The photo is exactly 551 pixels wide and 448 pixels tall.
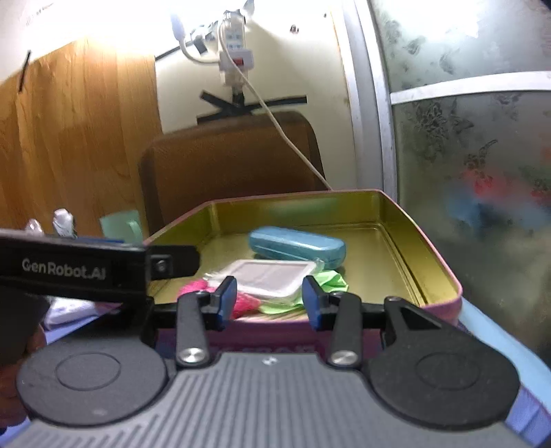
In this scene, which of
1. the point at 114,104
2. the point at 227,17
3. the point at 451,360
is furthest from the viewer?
the point at 114,104

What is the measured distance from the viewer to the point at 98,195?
47.4 cm

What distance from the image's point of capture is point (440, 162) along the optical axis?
0.348 m

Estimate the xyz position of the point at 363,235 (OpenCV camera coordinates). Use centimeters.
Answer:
(14.7, 2.3, 35.9)

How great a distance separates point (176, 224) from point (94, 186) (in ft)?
0.979

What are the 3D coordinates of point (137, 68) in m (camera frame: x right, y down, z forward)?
(-0.265, -0.318, 0.417)

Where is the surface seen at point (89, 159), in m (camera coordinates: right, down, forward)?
(-0.381, -0.133, 0.450)

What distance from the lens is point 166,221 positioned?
472mm

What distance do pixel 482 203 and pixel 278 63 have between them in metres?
0.461

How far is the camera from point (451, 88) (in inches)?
10.76

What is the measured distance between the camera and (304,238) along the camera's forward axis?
0.298m

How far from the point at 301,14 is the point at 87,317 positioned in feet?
2.246

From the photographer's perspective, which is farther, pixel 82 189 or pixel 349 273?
pixel 82 189

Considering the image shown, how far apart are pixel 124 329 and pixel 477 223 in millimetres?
430

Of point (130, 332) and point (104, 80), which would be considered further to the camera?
point (104, 80)

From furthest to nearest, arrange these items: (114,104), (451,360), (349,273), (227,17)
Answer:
1. (114,104)
2. (227,17)
3. (349,273)
4. (451,360)

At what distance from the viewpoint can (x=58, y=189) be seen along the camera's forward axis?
0.452 meters

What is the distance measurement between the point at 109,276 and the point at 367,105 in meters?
0.548

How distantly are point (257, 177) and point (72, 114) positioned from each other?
452 mm

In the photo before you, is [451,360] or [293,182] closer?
[451,360]

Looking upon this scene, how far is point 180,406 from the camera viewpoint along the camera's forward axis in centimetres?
3.9

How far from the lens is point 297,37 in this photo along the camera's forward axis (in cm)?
45.0

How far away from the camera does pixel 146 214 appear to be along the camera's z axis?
483 mm
